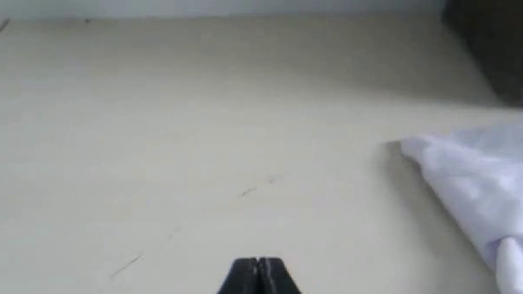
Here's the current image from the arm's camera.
### Does the end effector need a leftward or rightward shift to align with the shirt near (481, 185)?
[A] left [B] right
[B]

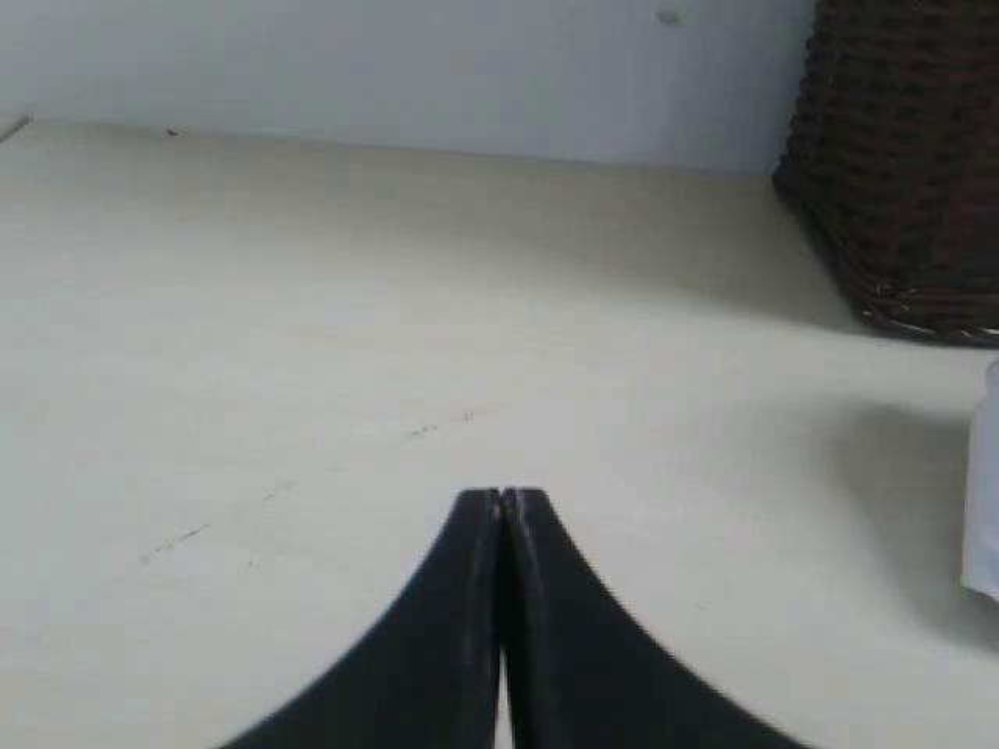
### Does the end effector need a leftward or rightward shift to align with the basket near (913, 156)?
[A] right [B] left
[A]

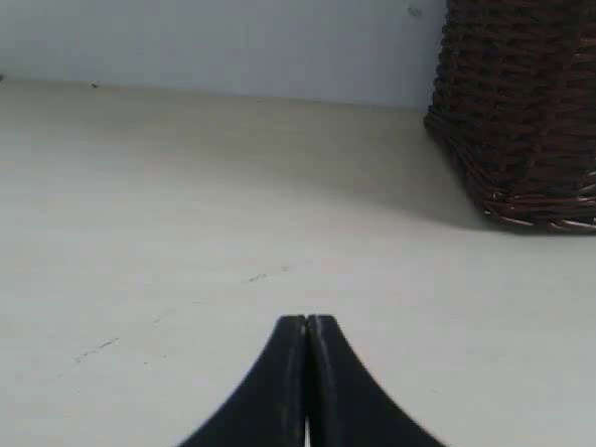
### Does the end effector need a leftward or rightward shift to align with the basket near (536, 112)?
[A] left [B] right
[B]

